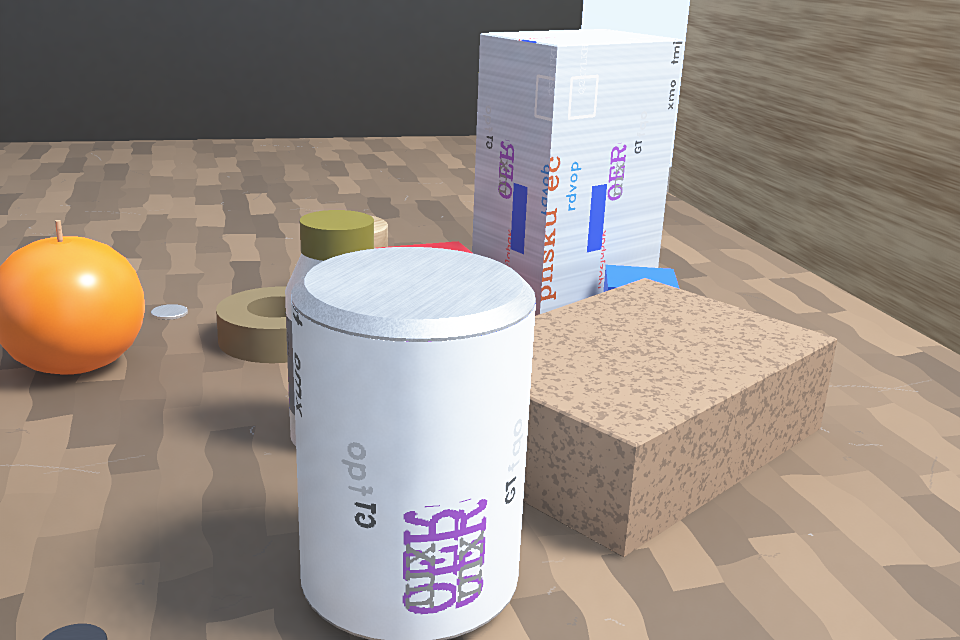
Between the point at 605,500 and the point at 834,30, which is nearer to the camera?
the point at 605,500

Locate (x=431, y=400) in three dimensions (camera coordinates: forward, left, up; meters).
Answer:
(0.270, 0.013, -0.022)

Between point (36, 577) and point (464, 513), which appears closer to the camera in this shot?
point (464, 513)

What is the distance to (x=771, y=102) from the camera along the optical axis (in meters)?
0.973

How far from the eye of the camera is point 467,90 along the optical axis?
1067mm

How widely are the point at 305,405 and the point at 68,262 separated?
219 millimetres

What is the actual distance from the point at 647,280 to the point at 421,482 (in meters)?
0.252

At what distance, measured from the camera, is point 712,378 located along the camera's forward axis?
0.390 meters

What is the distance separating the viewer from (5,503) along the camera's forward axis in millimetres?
370

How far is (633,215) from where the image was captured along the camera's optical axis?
1.827 feet

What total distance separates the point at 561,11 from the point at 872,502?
0.787 m

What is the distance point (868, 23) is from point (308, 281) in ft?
2.297

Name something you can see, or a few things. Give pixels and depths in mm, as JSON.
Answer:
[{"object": "box", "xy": [661, 406], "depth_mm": 364}]

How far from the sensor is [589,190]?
52.8 centimetres

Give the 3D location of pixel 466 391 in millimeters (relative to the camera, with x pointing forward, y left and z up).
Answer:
(273, 4, -20)

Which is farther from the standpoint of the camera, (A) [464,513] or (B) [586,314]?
(B) [586,314]

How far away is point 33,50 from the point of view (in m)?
0.938

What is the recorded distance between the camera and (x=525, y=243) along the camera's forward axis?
531 millimetres
